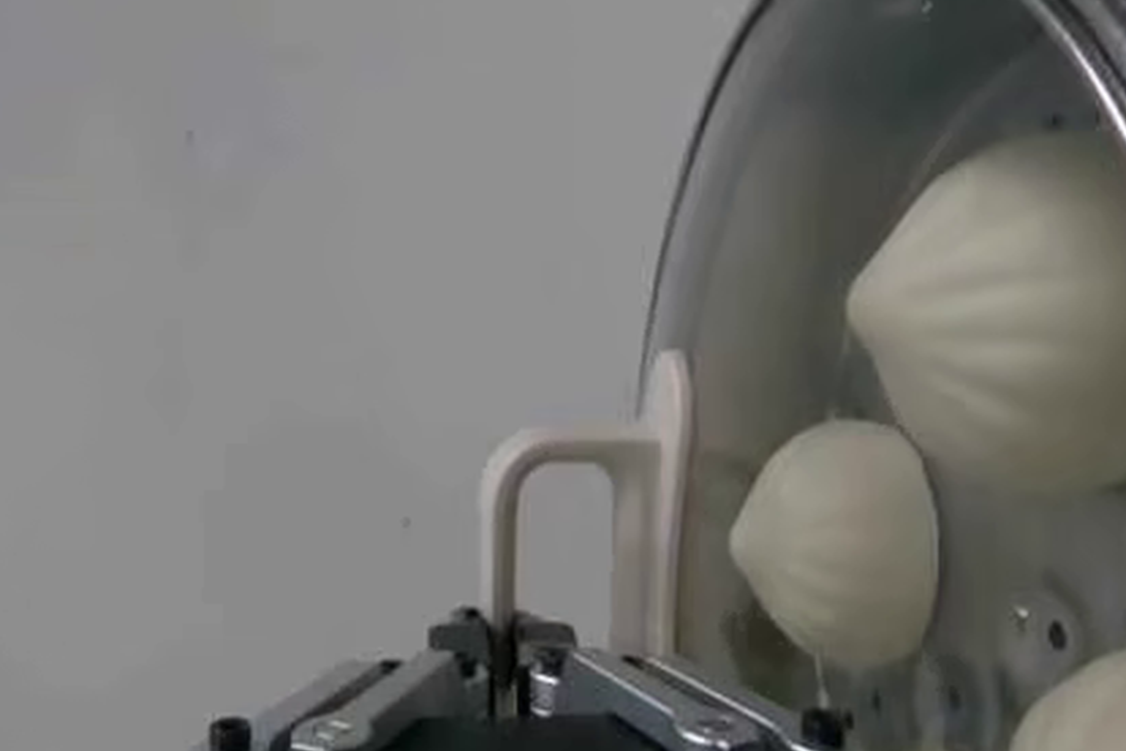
The pale baozi @ 833,542 width?
Around 6.0 cm, I'd say.
